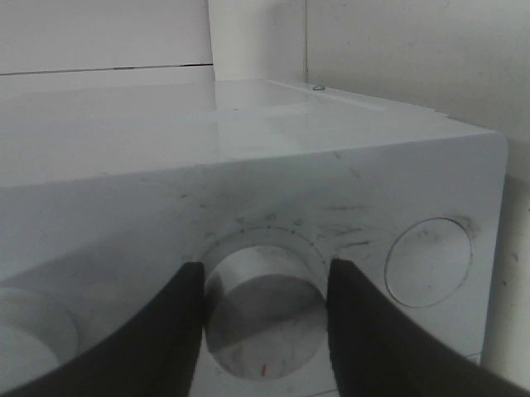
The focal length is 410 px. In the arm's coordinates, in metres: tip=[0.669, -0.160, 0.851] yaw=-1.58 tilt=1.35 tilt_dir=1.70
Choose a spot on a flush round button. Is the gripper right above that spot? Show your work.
Flush round button: pixel (429, 258)
Where the gripper would land: (265, 290)
Offset right in the image: about -0.012 m (measured in the arm's xy plane; from this camera angle, the point appears right of the landing spot)
Offset up in the image: about -0.010 m (measured in the arm's xy plane; from this camera angle, the point appears above the landing spot)
Image right, in the arm's axes = (cos(yaw), sin(yaw)) = (cos(-1.58), sin(-1.58)) = (-0.009, -1.000)
Image up, in the arm's axes = (-sin(yaw), cos(yaw)) = (1.000, -0.009)
Move = offset right * image right + offset up * image up = -0.012 * (-0.009, -1.000) + (-0.010) * (1.000, -0.009) = (-0.010, 0.012) m
Goal = tip + move = (0.669, -0.160) + (-0.010, 0.012) = (0.659, -0.148) m
Length of the move = sqrt((-0.010)^2 + 0.012^2) = 0.016 m
Lined up (within 0.02 m)? 0.016 < 0.02, so yes
